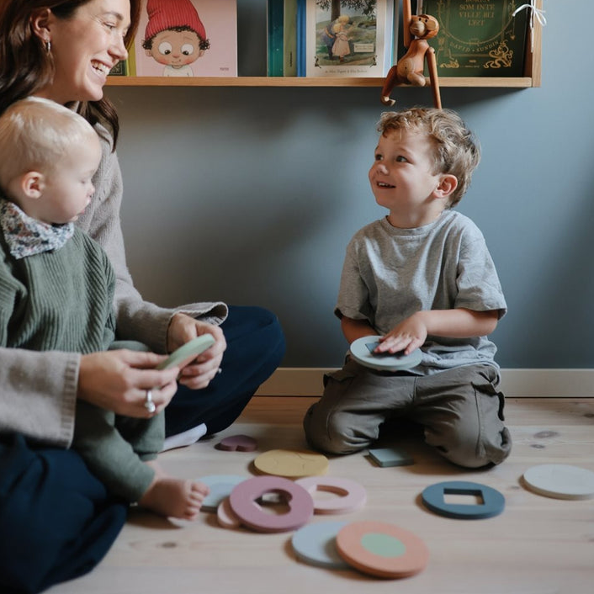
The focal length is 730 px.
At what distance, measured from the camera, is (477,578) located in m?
1.04

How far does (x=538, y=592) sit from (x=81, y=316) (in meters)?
0.82

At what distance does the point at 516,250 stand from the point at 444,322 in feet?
1.46

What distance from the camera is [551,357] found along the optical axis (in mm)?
1874

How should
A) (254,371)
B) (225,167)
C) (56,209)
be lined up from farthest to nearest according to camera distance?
1. (225,167)
2. (254,371)
3. (56,209)

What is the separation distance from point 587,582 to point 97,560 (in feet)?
2.30

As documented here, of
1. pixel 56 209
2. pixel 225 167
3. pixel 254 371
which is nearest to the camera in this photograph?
pixel 56 209

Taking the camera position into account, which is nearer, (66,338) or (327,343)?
(66,338)

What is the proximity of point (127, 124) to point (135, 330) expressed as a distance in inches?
24.7

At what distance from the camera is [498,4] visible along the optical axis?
167 cm

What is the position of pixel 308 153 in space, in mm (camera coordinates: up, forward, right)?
(354, 1791, 28)

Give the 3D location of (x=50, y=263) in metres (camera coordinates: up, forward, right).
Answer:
(0.05, 1.17, -0.40)

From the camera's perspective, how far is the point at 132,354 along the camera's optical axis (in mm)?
1103

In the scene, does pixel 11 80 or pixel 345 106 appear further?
pixel 345 106

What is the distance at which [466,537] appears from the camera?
1158 millimetres

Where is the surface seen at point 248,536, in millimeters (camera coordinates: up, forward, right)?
(-382, 1158, -77)

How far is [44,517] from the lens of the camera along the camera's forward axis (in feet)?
3.23

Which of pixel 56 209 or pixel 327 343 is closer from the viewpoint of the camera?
pixel 56 209

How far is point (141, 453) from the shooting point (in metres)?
1.28

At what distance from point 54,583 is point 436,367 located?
34.2 inches

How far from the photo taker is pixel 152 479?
3.89 feet

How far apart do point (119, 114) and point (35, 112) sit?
664 millimetres

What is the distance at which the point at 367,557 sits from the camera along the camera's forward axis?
1.06 meters
